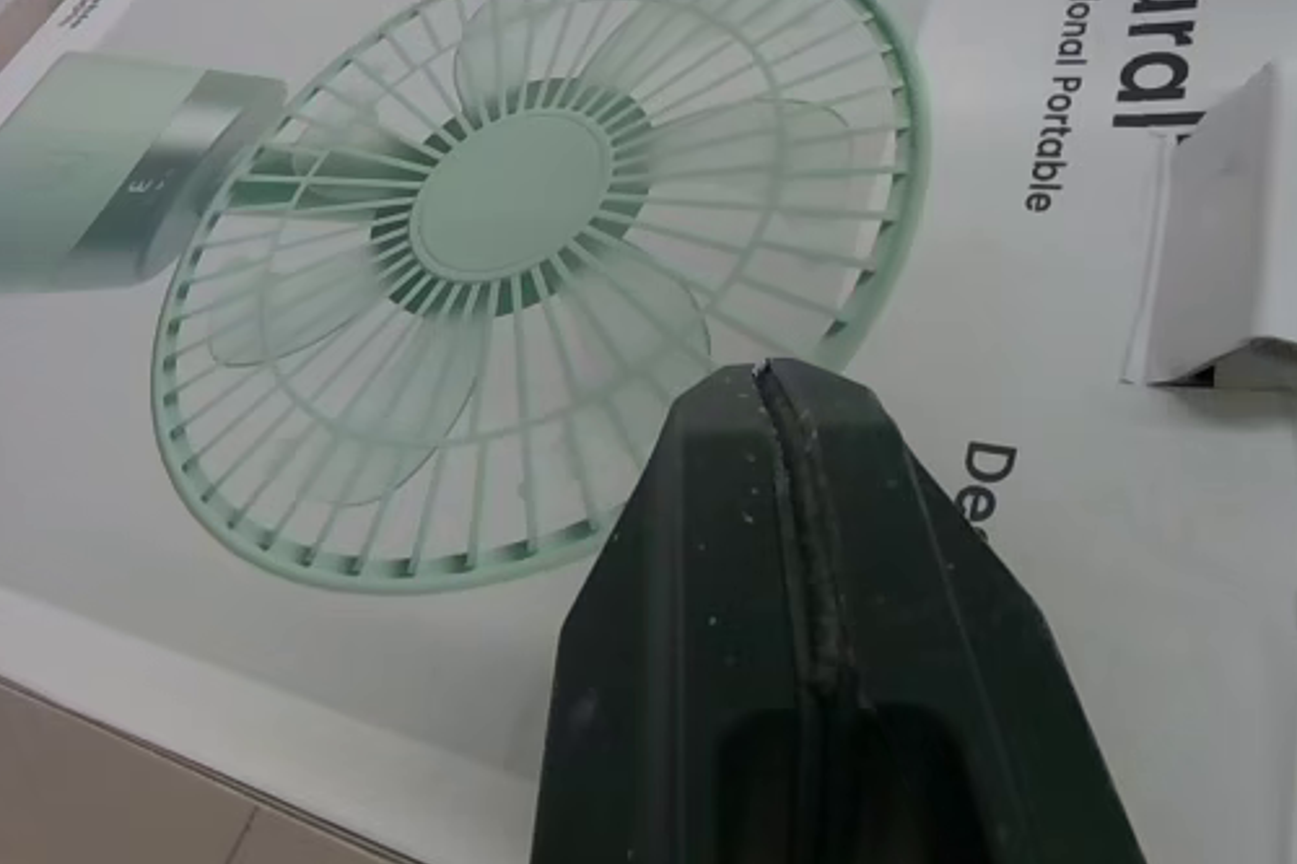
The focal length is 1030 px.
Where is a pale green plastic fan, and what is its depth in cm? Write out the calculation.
Location: (621, 167)
Opposite edges: (193, 505), (872, 1)
Span in the image = √((872 - 193)² + (505 - 1)²) = 846 px
Actual span ≈ 10.6 cm
Distance from the camera = focal length × actual span / span in the image = 1030 × 10.6 / 846 = 12.9 cm
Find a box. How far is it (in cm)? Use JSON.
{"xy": [932, 50], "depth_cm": 12.6}
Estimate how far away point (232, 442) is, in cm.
12.5
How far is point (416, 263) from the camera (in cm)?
13.3
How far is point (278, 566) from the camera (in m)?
0.113
